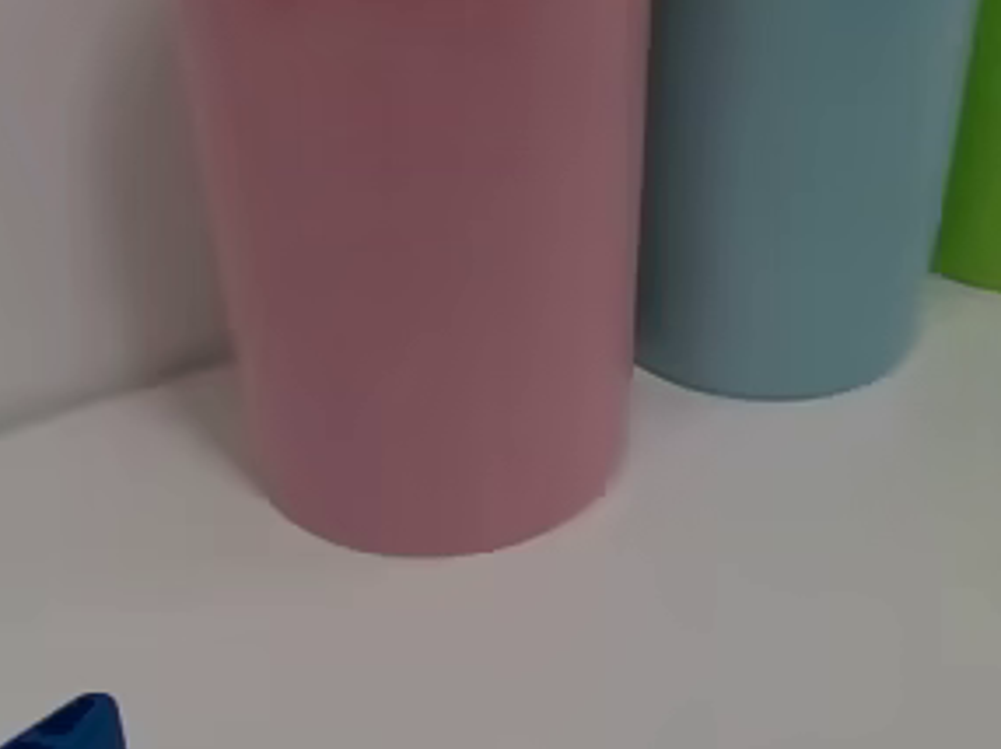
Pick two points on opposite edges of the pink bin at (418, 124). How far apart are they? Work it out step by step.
True span ≈ 14.3 cm
Opposite edges: (211, 189), (638, 189)
Span in pixels = 638 − 211 = 427 px
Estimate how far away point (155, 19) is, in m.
0.52
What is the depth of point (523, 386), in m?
0.48
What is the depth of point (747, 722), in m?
0.44
